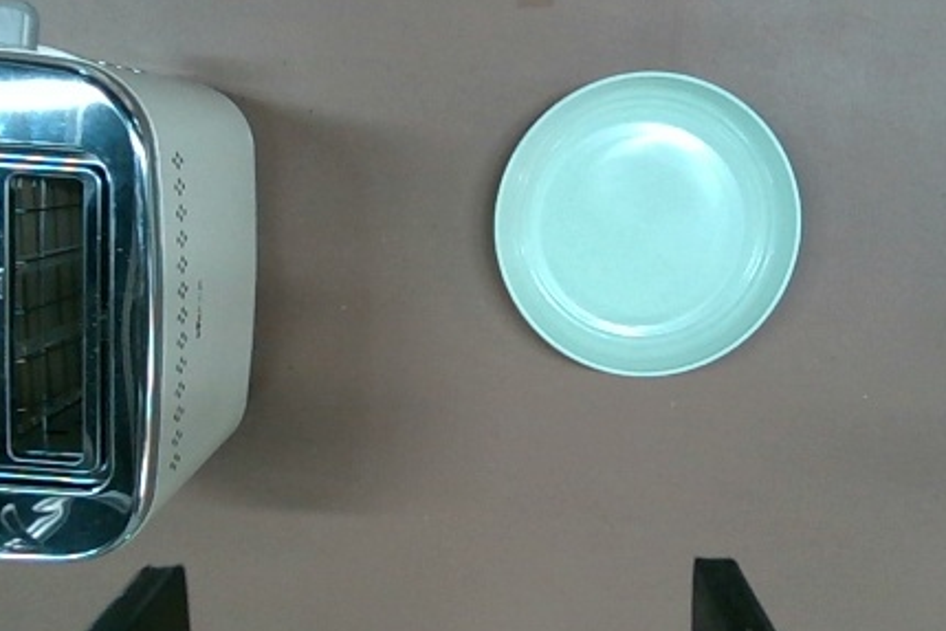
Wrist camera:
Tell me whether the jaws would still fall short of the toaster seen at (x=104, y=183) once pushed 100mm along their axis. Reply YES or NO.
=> YES
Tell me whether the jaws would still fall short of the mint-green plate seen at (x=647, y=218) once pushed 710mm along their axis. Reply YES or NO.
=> NO
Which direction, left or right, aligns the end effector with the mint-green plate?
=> right
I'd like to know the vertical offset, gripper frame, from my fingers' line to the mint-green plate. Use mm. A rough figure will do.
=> up: 54mm
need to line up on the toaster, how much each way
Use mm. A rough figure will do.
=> left: 173mm, then up: 77mm
